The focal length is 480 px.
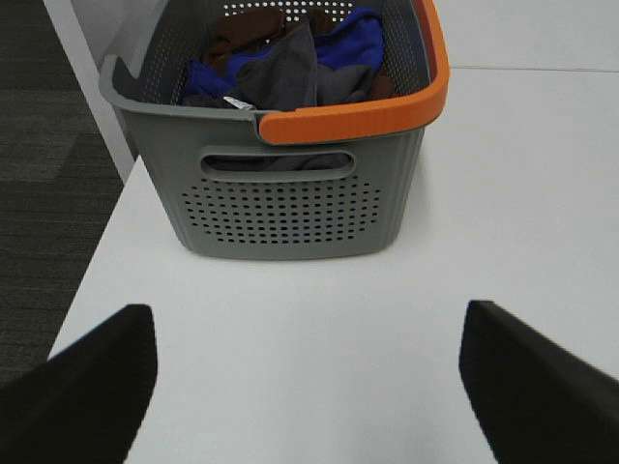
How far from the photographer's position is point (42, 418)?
71 millimetres

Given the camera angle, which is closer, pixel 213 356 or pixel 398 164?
pixel 398 164

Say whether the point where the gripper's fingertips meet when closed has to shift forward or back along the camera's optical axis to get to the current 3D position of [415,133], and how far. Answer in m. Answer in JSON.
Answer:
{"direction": "forward", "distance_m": 0.242}

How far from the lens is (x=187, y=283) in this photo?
46.6cm

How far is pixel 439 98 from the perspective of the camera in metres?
0.342

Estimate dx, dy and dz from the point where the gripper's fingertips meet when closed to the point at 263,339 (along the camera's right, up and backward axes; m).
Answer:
(-0.039, -0.083, -0.305)

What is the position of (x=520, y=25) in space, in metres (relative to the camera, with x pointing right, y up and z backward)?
(0.349, 0.304, -0.789)

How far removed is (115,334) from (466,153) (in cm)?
54.9

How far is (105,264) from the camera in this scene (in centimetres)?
48.4

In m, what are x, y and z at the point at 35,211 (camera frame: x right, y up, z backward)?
(-0.863, -0.001, -1.527)

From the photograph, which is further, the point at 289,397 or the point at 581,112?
the point at 581,112

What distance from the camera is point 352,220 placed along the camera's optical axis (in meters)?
0.433

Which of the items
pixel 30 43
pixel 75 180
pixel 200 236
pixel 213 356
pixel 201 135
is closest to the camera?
pixel 201 135

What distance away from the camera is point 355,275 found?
0.468m

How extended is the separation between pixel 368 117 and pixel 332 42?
1.019ft

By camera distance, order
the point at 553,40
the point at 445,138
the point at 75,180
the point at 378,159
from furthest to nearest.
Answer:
the point at 75,180
the point at 553,40
the point at 445,138
the point at 378,159

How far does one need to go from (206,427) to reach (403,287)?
21.3 cm

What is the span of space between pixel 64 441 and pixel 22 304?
4.753ft

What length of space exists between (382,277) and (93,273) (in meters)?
0.286

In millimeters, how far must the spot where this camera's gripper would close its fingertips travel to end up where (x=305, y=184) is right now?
273

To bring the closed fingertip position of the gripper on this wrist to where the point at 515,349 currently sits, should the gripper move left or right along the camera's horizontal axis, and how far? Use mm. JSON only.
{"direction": "right", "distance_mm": 41}

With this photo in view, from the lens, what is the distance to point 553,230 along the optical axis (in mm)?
502

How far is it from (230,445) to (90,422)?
315mm

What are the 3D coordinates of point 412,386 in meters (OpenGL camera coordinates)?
(0.086, -0.145, -0.396)

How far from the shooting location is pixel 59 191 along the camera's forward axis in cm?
157.9

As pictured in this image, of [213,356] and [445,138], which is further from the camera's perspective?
[445,138]

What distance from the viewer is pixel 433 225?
50.9 cm
